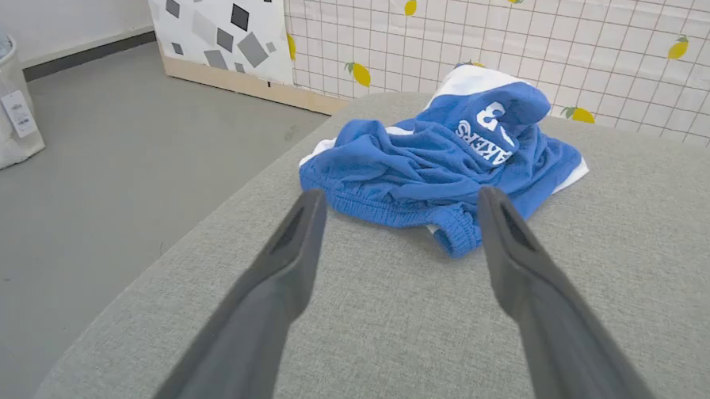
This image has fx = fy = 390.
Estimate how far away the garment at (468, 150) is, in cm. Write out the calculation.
Real span ≈ 16.4 cm
Opposite edges: (358, 217), (548, 103)
Span in pixels = √((548 − 358)² + (217 − 103)²) = 222 px
Depth = focal length × real span ÷ span in pixels = 390 × 16.4 ÷ 222 = 28.8 cm
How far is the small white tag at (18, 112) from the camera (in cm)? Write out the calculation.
Real span ≈ 10.4 cm
Opposite edges: (9, 93), (29, 133)
Span in pixels = √((29 − 9)² + (133 − 93)²) = 45 px
Depth = focal length × real span ÷ span in pixels = 390 × 10.4 ÷ 45 = 90.1 cm
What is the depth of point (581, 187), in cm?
32.7
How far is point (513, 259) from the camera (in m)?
0.083
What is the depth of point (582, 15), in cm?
81.0
